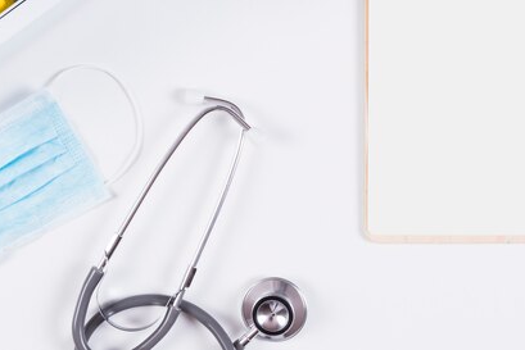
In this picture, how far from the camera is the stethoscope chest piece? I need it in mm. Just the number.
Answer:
935
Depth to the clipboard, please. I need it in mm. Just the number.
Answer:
940
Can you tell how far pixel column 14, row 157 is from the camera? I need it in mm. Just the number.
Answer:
939
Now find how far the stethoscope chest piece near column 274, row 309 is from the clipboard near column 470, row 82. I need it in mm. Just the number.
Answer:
223
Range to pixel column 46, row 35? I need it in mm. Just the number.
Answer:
941
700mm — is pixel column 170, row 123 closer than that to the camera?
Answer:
No.
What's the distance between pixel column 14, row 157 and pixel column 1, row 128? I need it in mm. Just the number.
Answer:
23
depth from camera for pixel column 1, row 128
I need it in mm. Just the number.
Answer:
941
